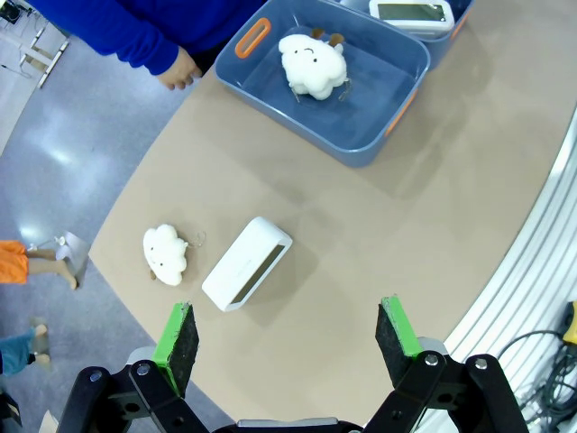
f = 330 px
The white block at x=246, y=263 to the surface at x=331, y=274, how far? A rough figure will do.
Answer:
12cm
How far does the camera sit from the white block at x=246, y=263? A rough figure will do.
Answer:
42cm
Which is further off, the surface at x=529, y=211 or the surface at x=147, y=213?
Answer:
the surface at x=147, y=213
Along the viewing direction, how far away is the surface at x=204, y=340? A rough figure will do.
Answer:
50cm
distance from camera to the surface at x=465, y=226? A rough figure will do.
Answer:
42cm
How far away from the viewer does the surface at x=402, y=129 sit? A rough figure will do.
Answer:
46cm
What is the distance between the camera and the surface at x=331, y=274? A rough figure will do.
Answer:
46cm
What distance separates the surface at x=358, y=374 from the camera? A rough figure will do.
Answer:
43cm
